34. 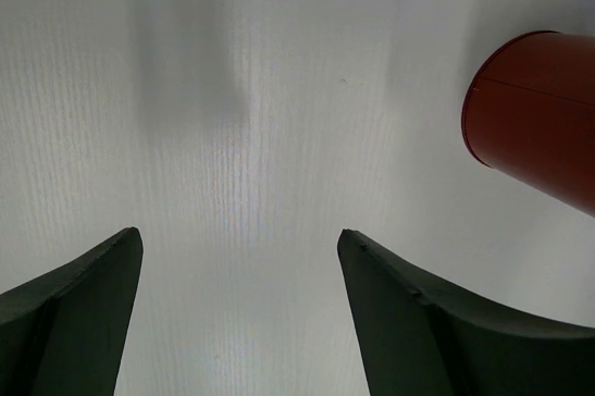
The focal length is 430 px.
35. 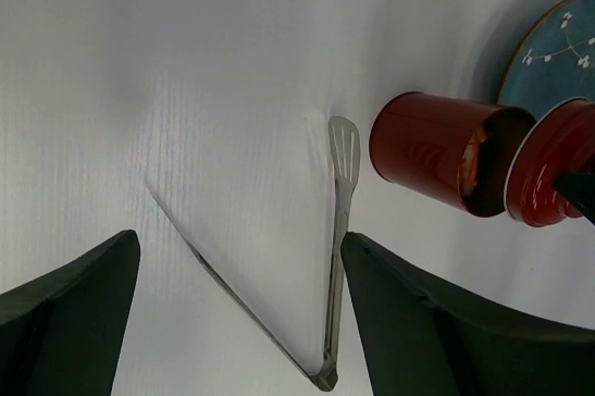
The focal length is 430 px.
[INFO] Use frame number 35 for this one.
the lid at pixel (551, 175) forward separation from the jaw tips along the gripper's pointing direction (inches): 3
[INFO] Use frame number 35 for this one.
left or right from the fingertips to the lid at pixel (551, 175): right
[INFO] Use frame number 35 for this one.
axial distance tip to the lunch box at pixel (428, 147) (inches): 6
